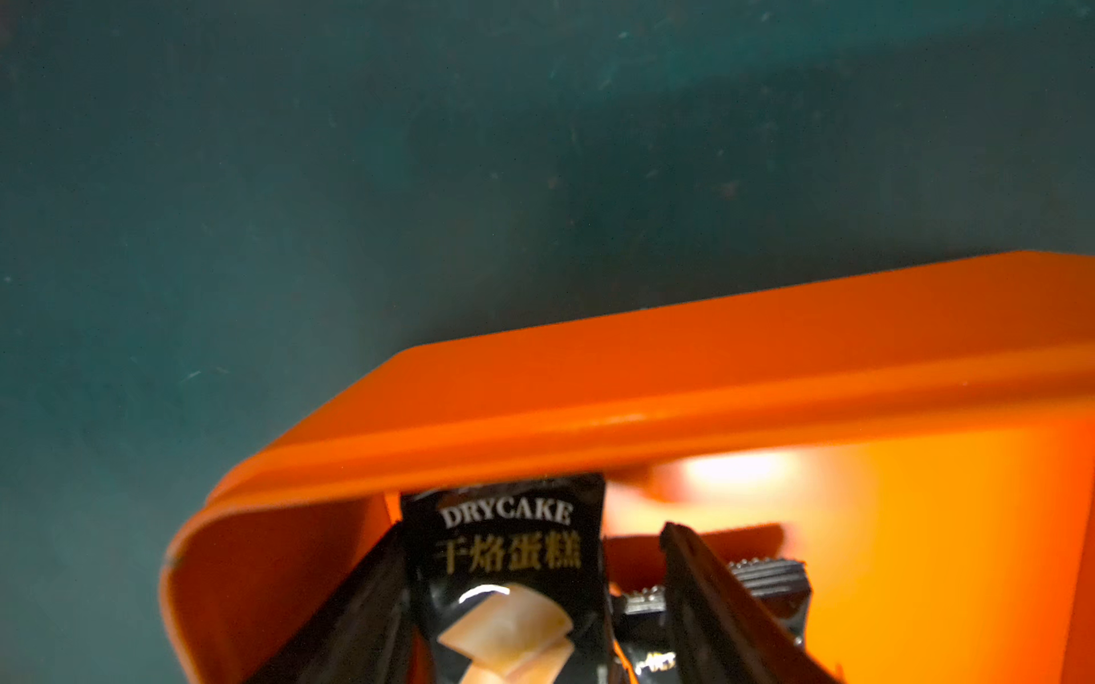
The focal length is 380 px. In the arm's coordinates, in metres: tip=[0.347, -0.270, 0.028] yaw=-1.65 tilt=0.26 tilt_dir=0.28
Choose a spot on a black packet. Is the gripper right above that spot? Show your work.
Black packet: at (503, 545)
Where the gripper would land: (543, 550)
Offset right in the picture ≈ -0.006 m
Offset up in the picture ≈ 0.016 m
Picture right, in the arm's axes = (cos(yaw), sin(yaw)) = (cos(-1.65), sin(-1.65)) = (-0.079, -0.997)
Picture up, in the arm's axes = (-sin(yaw), cos(yaw)) = (0.997, -0.079)
Move = offset right × picture right + offset up × picture up = -0.006 × (-0.079, -0.997) + 0.016 × (0.997, -0.079) = (0.016, 0.005) m
Target = tip + move = (0.347, -0.270) + (0.016, 0.005) = (0.363, -0.265) m
Length of the move = √(0.016² + 0.005²) = 0.017 m
Lined up (within 0.02 m)? 0.017 < 0.02, so yes
